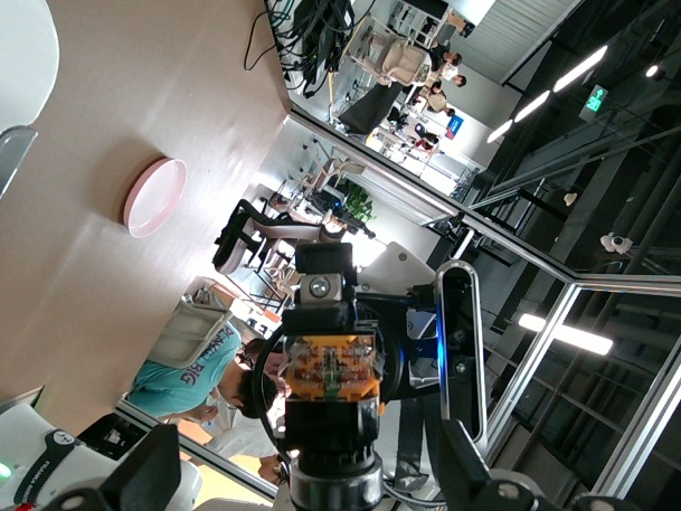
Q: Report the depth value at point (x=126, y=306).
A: 111.4 cm
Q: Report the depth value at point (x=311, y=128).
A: 143.5 cm
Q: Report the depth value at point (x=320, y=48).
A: 126.8 cm
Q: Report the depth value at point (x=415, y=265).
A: 28.5 cm
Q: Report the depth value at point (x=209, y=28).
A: 78.3 cm
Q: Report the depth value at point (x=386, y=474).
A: 30.9 cm
